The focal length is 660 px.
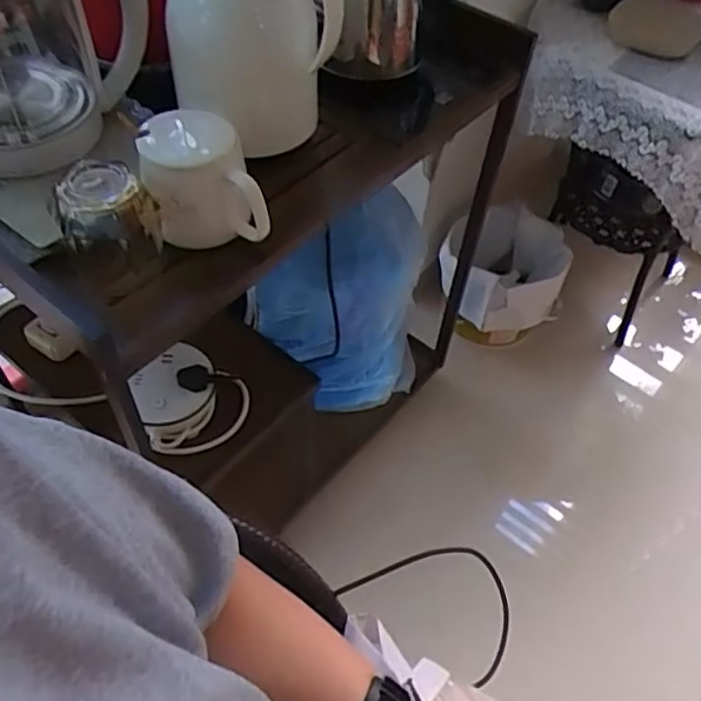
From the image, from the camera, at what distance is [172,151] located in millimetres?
556

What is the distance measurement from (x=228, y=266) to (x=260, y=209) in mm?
59

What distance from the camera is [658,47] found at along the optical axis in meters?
1.06

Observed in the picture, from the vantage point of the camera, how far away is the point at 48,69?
0.65 meters

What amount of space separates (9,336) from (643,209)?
1032mm

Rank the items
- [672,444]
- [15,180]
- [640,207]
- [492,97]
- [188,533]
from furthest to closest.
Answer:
[672,444], [640,207], [492,97], [15,180], [188,533]

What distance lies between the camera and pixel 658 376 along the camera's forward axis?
6.681ft

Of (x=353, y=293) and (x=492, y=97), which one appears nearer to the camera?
(x=492, y=97)

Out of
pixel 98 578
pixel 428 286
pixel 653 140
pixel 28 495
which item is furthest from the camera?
pixel 428 286

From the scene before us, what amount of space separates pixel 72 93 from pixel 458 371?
3.508ft

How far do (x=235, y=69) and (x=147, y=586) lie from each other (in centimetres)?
47.0

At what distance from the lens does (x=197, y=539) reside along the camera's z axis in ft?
1.34

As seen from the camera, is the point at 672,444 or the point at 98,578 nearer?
the point at 98,578

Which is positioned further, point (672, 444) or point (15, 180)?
point (672, 444)

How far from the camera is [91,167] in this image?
513 mm

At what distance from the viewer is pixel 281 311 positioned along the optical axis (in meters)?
0.98

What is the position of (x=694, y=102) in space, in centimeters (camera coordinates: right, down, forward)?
(49.0, -35.3, 94.3)

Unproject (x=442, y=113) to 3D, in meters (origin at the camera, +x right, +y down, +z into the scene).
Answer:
(0.103, -0.264, 0.738)

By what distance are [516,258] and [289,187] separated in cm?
76.0

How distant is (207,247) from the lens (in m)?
0.59

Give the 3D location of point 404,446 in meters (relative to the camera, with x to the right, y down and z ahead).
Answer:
(0.133, 0.237, 1.639)

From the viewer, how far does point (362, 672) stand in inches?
17.41

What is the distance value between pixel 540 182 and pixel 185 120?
1228 mm
